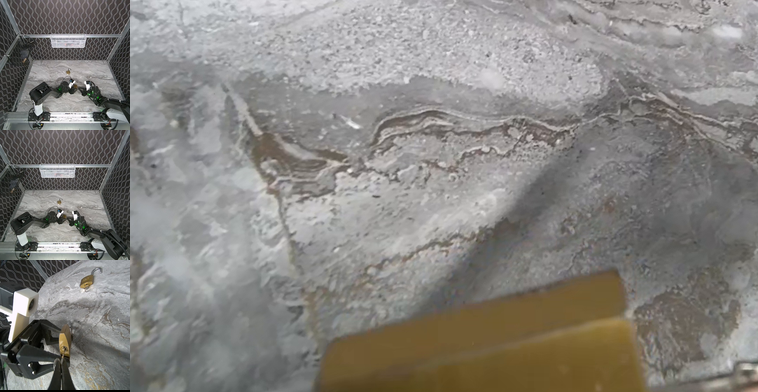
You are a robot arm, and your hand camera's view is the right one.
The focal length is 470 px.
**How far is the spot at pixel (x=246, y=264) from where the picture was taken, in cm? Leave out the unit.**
15.0

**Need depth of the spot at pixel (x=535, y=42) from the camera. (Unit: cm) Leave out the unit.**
23.1

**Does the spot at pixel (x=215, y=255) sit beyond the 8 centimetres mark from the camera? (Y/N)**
Y

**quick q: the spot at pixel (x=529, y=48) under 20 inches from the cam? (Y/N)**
Y

